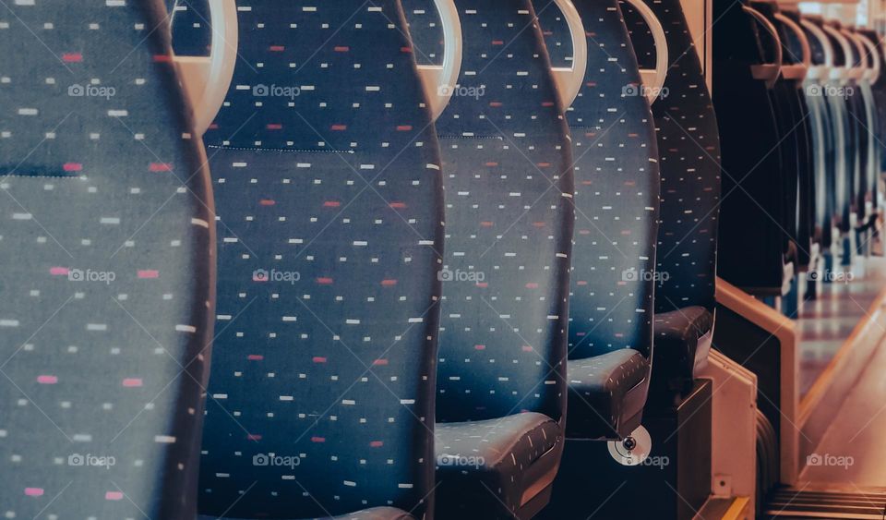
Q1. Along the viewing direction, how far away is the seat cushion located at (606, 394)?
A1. Approx. 3.83 metres

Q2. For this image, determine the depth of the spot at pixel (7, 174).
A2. Approx. 2.67 metres

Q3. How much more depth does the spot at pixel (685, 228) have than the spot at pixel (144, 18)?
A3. Approx. 2.10 metres

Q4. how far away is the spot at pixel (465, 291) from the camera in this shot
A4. Approx. 3.71 metres

